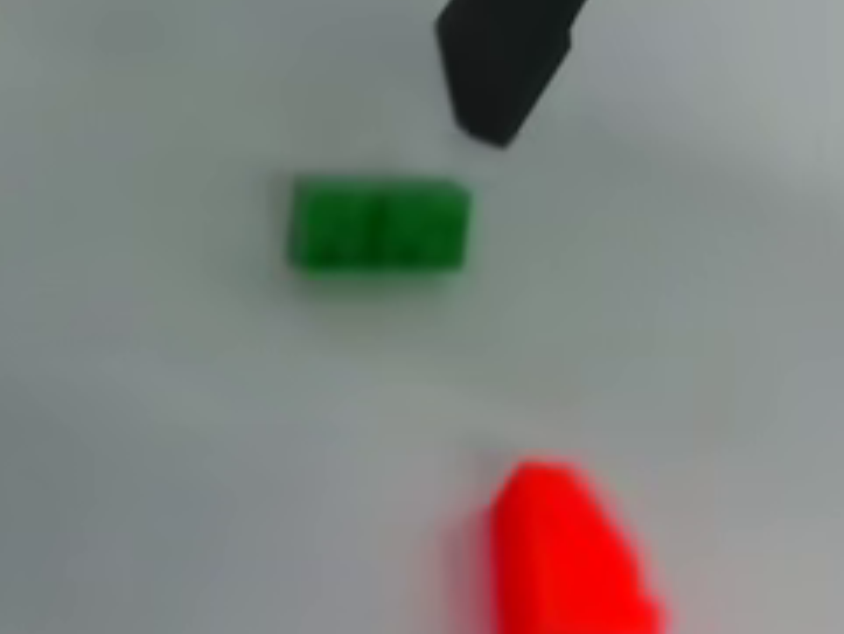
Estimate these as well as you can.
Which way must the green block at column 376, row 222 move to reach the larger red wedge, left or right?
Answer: right
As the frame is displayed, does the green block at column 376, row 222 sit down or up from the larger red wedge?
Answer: up
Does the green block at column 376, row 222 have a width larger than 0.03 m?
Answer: no
